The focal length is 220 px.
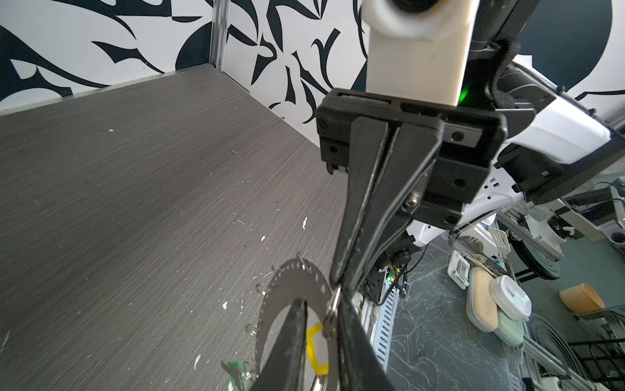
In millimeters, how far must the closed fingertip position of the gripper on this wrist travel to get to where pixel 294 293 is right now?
23

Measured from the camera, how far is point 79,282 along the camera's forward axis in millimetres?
313

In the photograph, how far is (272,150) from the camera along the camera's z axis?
2.113 ft

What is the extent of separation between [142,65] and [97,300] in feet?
1.856

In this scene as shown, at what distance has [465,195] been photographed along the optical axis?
12.9cm

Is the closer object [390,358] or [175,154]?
[390,358]

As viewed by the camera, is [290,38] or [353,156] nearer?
[353,156]

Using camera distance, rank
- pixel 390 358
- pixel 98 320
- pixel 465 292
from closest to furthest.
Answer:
1. pixel 98 320
2. pixel 390 358
3. pixel 465 292

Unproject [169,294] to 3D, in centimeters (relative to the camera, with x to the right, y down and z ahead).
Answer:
(-24.2, 16.1, 35.0)

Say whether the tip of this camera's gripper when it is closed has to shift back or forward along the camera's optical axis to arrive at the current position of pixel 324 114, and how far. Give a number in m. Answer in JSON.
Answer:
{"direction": "forward", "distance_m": 0.036}

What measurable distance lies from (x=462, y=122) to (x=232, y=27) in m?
0.850

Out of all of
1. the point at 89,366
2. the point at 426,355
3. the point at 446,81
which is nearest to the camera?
the point at 446,81

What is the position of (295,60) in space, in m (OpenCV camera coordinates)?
(-0.081, -0.379, 0.698)

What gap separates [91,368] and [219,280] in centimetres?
16.8

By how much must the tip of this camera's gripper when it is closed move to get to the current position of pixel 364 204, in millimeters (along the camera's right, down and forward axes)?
(21, -43, 5)

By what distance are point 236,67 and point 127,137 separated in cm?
46.2

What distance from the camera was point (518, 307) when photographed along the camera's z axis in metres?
0.574

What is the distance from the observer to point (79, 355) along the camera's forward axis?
0.277 meters

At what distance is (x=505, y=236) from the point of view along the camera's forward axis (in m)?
0.714

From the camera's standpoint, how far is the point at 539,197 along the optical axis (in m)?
0.343

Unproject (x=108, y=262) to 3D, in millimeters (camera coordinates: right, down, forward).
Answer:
(-331, 110, 339)

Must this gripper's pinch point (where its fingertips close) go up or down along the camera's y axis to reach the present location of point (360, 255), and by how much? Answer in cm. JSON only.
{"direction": "up", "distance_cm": 2.4}

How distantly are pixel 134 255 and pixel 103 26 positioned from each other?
48.4 centimetres

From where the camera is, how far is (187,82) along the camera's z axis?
656 mm

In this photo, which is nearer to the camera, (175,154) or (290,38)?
(175,154)

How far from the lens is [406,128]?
10.8cm

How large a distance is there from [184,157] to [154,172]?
68 millimetres
